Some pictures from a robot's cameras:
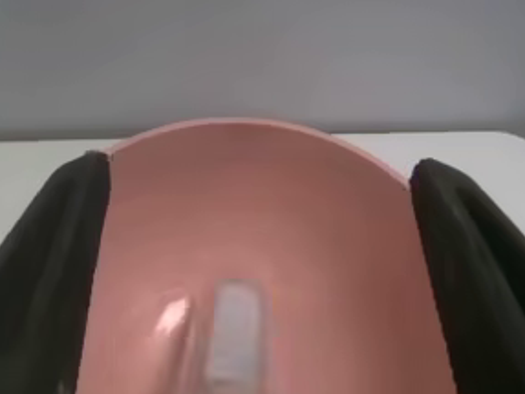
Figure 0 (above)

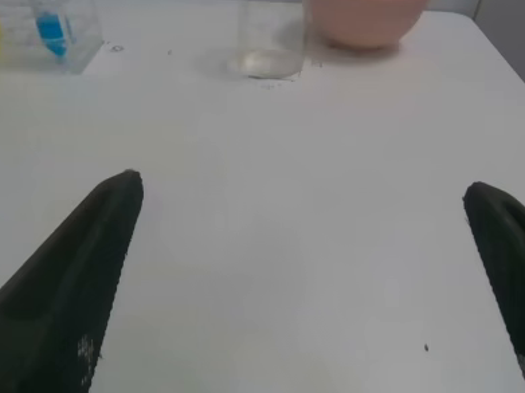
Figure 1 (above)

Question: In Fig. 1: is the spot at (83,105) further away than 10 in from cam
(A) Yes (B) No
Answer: A

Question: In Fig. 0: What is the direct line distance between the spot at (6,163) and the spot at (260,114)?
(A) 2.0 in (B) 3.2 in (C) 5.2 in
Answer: C

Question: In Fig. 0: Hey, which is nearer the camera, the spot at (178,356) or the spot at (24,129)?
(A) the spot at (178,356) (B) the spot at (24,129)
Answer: A

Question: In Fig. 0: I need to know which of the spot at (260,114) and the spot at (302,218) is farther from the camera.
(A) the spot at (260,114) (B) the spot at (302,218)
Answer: A

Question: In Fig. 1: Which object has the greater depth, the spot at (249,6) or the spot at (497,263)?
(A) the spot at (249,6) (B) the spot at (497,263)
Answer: A

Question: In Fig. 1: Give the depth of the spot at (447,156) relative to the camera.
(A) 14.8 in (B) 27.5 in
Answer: A

